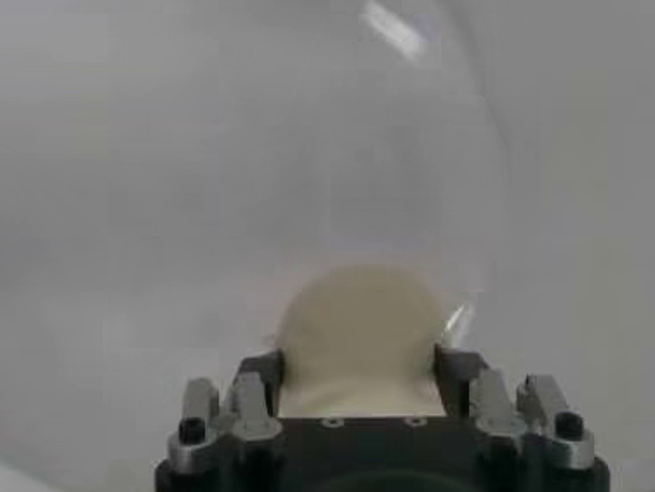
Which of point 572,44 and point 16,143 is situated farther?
point 572,44

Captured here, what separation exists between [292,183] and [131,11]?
0.385 ft

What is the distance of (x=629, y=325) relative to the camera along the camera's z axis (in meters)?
0.40

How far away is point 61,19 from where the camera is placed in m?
0.27

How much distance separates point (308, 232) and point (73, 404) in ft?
0.48

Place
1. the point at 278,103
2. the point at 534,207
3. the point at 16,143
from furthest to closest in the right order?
the point at 534,207 → the point at 278,103 → the point at 16,143

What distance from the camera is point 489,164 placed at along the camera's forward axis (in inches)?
13.25

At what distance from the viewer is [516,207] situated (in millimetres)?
366

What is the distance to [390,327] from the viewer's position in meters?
0.23

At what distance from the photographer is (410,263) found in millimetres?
337

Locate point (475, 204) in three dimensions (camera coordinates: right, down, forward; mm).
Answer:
(88, -25, 341)

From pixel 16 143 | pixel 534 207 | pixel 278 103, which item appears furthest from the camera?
pixel 534 207

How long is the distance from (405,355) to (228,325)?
0.11 m

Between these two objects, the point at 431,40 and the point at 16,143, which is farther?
the point at 431,40

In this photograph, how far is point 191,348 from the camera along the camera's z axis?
0.30m

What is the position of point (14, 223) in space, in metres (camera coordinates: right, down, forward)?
(-0.147, -0.011, 0.269)

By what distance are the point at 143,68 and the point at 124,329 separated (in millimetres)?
131

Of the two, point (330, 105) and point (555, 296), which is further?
point (555, 296)

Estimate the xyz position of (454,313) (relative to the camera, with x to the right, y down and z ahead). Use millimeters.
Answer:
(77, 41, 347)

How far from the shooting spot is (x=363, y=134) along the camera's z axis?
32.3cm

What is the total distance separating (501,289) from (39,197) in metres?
0.27

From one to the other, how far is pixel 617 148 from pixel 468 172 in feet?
0.43

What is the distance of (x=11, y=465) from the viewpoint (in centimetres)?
27.6
